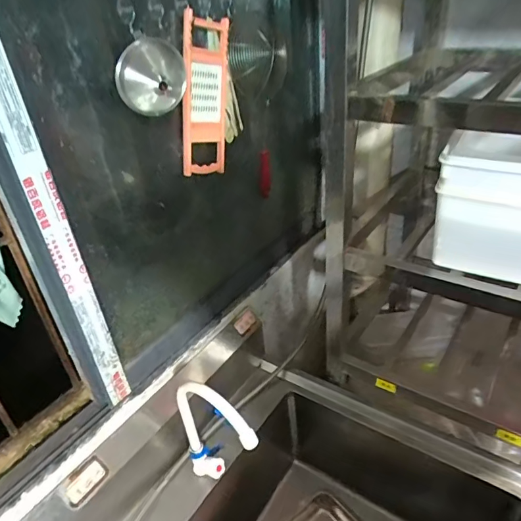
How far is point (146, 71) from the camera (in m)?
0.586
